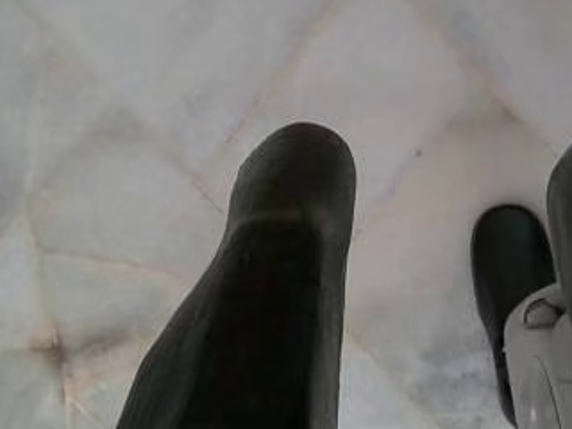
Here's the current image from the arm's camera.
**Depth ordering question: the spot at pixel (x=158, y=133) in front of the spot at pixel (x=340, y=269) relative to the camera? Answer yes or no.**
no

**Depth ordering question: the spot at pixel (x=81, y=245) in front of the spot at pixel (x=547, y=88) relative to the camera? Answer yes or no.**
no

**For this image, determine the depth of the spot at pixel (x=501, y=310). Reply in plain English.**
60.4 cm.

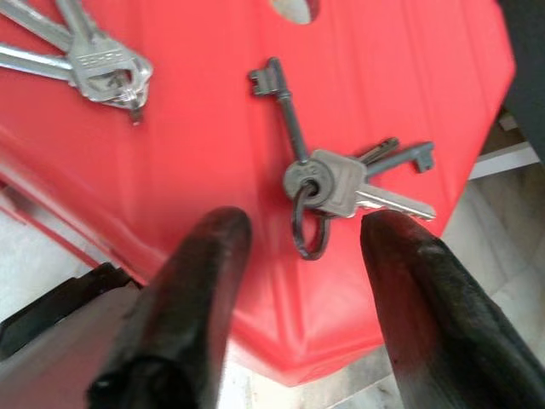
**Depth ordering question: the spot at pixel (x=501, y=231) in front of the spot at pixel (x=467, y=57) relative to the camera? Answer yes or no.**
no

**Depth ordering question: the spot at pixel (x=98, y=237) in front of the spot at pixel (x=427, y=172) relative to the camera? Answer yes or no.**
yes

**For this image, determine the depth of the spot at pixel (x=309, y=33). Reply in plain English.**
15.0 cm.

